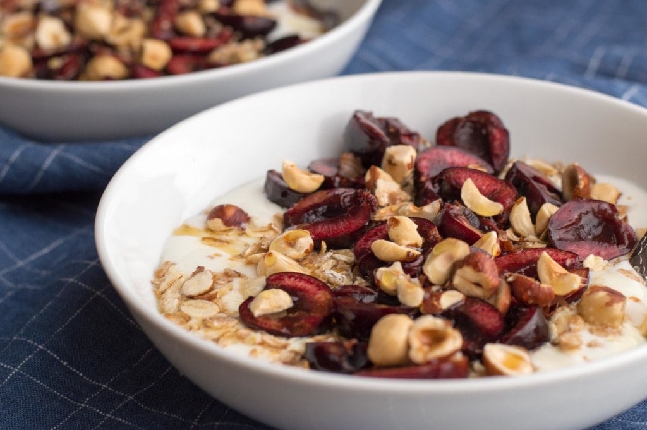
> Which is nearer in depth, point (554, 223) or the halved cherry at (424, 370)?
The halved cherry at (424, 370) is closer.
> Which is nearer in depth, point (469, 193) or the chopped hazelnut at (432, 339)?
The chopped hazelnut at (432, 339) is closer.
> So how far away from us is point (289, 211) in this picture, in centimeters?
The camera is 36.5 centimeters from point (289, 211).
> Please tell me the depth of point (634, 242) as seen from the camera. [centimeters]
Looks like 34.6 centimeters.
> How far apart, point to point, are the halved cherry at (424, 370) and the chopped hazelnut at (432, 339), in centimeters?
I get 1.4 centimeters.
